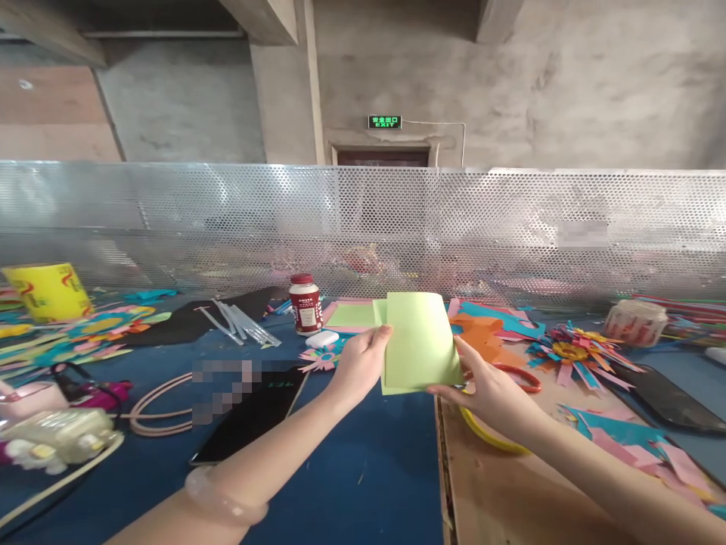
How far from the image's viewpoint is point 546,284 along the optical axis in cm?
62.6

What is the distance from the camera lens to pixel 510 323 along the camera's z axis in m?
0.518

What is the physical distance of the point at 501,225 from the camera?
0.582m

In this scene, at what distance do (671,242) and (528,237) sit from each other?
1.252 feet

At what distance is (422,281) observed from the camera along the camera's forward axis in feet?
2.310

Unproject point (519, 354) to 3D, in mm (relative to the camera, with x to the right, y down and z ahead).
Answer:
(305, 214, 418)

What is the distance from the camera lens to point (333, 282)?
836 mm

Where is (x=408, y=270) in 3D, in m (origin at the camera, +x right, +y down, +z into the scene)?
(0.143, -0.011, 0.708)

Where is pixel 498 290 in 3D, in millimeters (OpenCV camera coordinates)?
(420, 75, 672)

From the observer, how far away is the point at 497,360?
402 mm

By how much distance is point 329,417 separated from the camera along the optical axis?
24.1 cm

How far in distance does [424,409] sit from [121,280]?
4.099 ft

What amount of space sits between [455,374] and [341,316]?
15.43 inches

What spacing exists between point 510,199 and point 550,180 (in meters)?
0.111

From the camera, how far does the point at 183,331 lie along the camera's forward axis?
61.1cm

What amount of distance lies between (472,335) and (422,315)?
24.5 centimetres

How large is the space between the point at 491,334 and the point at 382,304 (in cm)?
32.5

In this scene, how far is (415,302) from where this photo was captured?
30.0 cm
